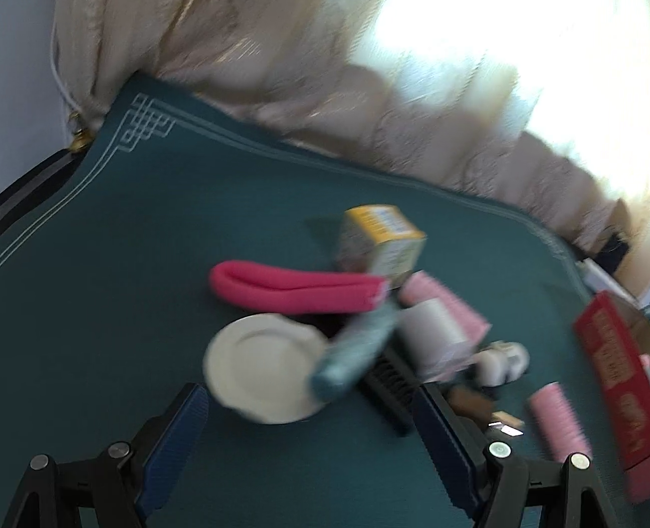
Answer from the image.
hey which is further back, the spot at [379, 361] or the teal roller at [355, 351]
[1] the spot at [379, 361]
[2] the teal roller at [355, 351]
[1] the spot at [379, 361]
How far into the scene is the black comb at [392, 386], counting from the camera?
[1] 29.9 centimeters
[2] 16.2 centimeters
[2] 16.2 centimeters
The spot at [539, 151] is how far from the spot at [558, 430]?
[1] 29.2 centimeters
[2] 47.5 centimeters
[2] 47.5 centimeters
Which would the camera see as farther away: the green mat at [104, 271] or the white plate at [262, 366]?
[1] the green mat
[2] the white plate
[1] the green mat
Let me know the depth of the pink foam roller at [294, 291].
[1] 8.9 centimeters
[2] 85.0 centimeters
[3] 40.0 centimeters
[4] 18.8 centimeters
[4] 18.8 centimeters
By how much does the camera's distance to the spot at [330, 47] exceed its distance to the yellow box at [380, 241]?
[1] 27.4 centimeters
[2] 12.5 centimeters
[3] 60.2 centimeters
[2] 12.5 centimeters
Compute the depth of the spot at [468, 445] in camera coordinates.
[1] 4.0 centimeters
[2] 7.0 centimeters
[2] 7.0 centimeters
